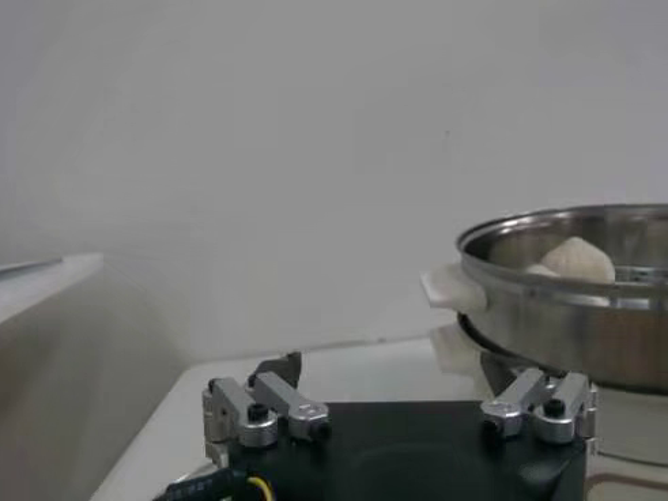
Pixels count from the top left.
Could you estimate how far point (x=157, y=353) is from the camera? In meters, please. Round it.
0.75m

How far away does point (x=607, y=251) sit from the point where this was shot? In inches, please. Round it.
19in

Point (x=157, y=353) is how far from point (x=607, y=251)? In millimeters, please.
679mm

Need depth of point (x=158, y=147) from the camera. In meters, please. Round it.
0.68m

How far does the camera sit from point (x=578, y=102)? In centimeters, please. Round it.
64cm

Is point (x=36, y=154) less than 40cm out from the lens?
No

